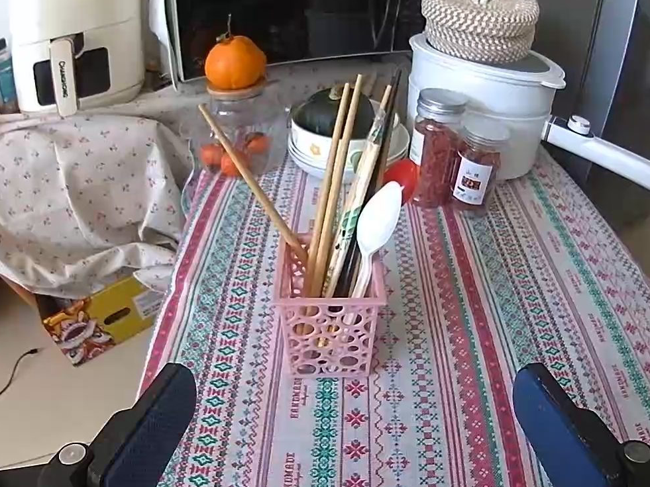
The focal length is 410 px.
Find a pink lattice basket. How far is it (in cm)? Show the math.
Position in the image: (330, 334)
Endpoints: (276, 306), (377, 321)
Apparent span = sqrt((377 - 276)^2 + (321 - 306)^2) = 102 px
Real span: about 7.3 cm
Depth = focal length * real span / apparent span = 410 * 7.3 / 102 = 29.3 cm
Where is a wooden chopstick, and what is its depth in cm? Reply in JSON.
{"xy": [352, 107], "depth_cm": 29.5}
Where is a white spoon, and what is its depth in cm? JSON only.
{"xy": [378, 221], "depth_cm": 28.0}
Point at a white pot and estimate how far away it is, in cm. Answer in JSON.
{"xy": [514, 92], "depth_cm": 46.7}
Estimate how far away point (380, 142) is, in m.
0.286
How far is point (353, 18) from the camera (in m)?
0.609
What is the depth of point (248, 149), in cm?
57.9
